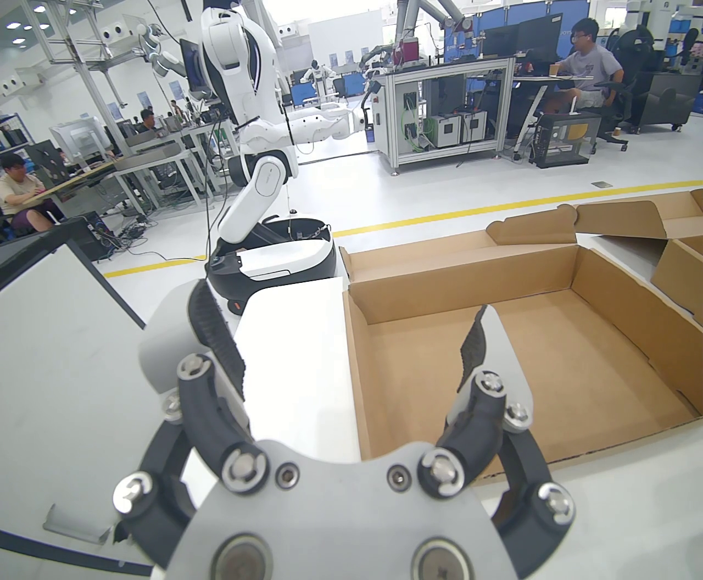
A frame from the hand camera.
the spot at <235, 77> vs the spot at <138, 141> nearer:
the spot at <235, 77>
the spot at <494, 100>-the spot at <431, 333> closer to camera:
the spot at <431, 333>
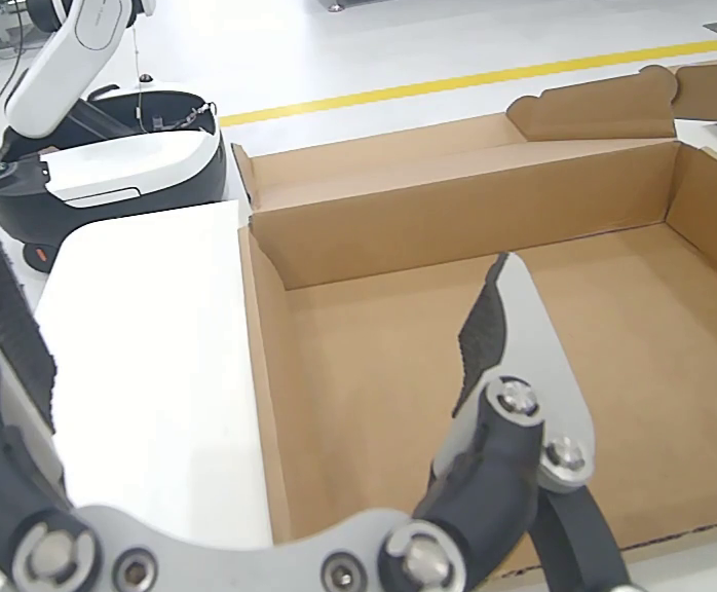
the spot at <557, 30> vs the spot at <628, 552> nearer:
the spot at <628, 552>
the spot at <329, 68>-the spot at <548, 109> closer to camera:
the spot at <548, 109>
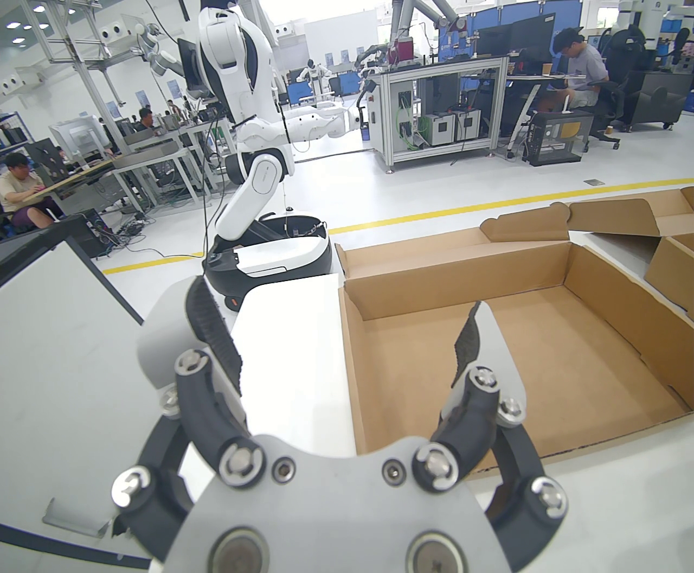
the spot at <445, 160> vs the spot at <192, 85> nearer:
the spot at <192, 85>
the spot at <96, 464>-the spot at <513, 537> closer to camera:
the spot at <513, 537>
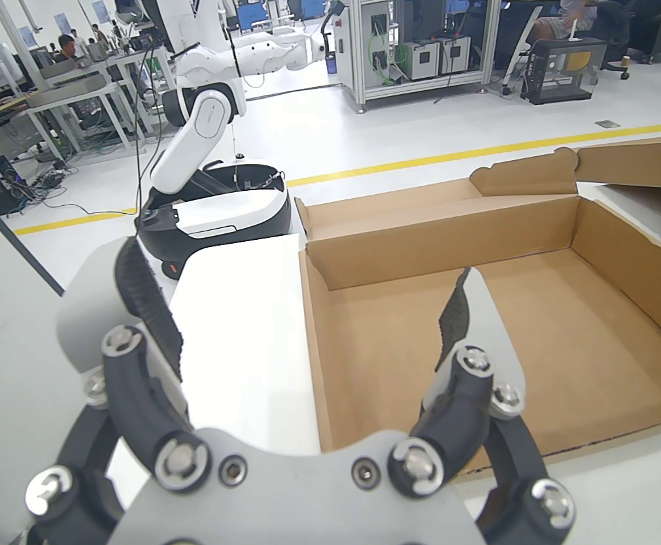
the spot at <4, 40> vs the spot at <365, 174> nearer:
the spot at <365, 174>
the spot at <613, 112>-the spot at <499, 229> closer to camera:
the spot at <499, 229>
